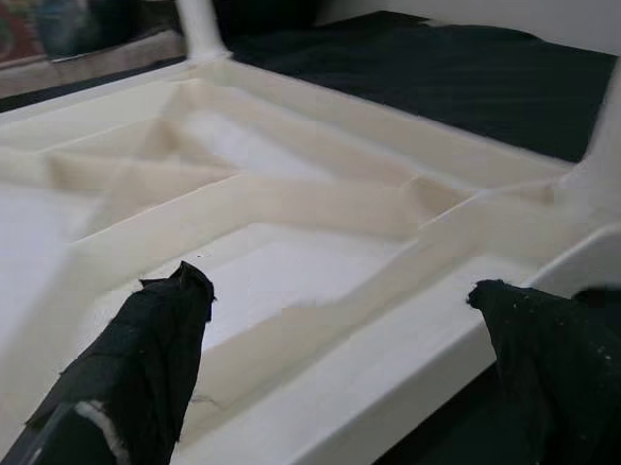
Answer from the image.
Point <275, 239> is it farther from camera than point <616, 292>? Write 1 for yes and 0 for no.

1

Point <279, 388> is it farther from camera than point <529, 355>? Write 1 for yes and 0 for no.

1

Point <347, 234> is it farther from camera than point <145, 376>? Write 1 for yes and 0 for no.

1

How much distance separates the camera from point <586, 350>? In millimetres, please.

around 65 millimetres

I'm wondering how far point <145, 376> is from point <586, 350>. In millimetres, please.

around 69 millimetres

What distance separates point <275, 239> from point <347, 234>? In millimetres, please.

around 38 millimetres

Distance, point <529, 355> to point <616, 292>? In millimetres, please.

around 118 millimetres

